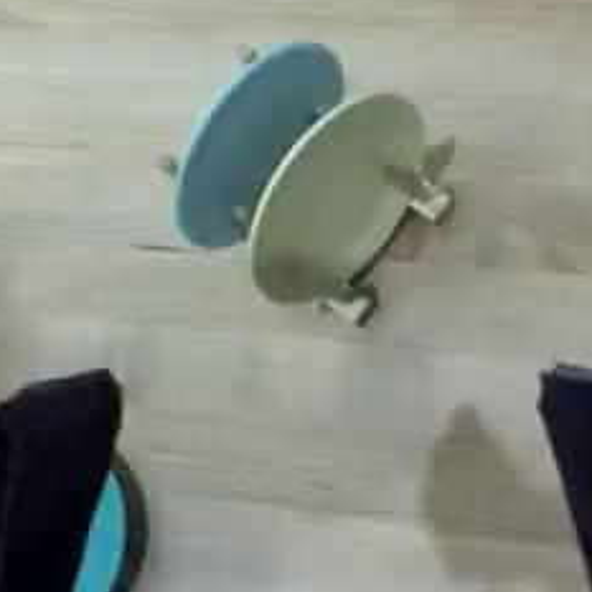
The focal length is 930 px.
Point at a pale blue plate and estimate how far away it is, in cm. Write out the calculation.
Position in the image: (257, 130)
Opposite edges: (184, 232), (315, 44)
Size in pixels = √((315 − 184)² + (232 − 44)²) = 229 px
True size ≈ 10.5 cm
Distance from the camera = focal length × true size ÷ size in pixels = 930 × 10.5 ÷ 229 = 42.6 cm
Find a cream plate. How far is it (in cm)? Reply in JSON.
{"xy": [336, 191], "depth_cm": 43.7}
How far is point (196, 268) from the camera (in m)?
0.527
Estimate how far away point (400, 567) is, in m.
0.472
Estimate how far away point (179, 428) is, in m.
0.515
